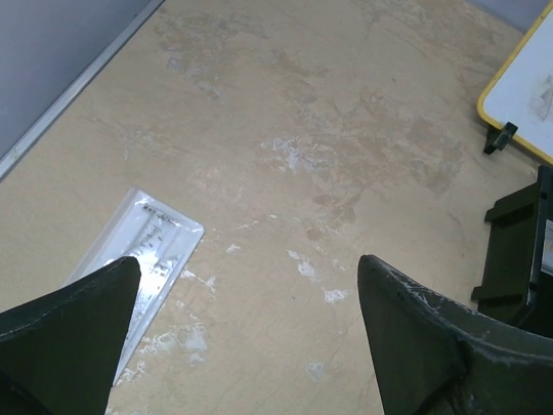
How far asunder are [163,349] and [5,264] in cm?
15.7

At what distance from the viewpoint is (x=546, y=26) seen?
1.388ft

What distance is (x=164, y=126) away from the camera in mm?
407

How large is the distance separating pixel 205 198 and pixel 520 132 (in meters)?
0.36

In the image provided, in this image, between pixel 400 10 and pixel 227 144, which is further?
pixel 400 10

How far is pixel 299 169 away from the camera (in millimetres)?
419

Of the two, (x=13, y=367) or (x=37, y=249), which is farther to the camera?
(x=37, y=249)

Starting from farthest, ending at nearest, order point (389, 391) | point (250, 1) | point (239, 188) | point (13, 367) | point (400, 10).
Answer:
point (400, 10), point (250, 1), point (239, 188), point (389, 391), point (13, 367)

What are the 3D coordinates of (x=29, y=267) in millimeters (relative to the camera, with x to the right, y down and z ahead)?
(-217, 53, 343)

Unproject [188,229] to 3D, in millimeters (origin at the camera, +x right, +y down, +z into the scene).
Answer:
(-83, 20, 377)

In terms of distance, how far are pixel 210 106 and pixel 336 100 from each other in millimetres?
143

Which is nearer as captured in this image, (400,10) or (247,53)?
(247,53)

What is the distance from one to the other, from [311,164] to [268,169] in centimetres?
4.7

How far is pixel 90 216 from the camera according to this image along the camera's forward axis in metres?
0.37

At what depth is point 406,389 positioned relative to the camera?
0.10m

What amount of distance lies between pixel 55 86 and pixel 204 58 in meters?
0.16

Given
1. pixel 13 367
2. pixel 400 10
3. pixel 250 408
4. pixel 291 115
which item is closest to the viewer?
pixel 13 367

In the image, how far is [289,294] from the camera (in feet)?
1.24

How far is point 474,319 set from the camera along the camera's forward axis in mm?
87

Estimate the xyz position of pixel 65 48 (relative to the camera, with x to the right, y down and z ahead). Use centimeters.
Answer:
(-22.1, -16.6, 40.5)

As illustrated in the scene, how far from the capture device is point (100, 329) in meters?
0.11

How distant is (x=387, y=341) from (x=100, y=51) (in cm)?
46.2

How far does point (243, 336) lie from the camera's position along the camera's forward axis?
1.179ft
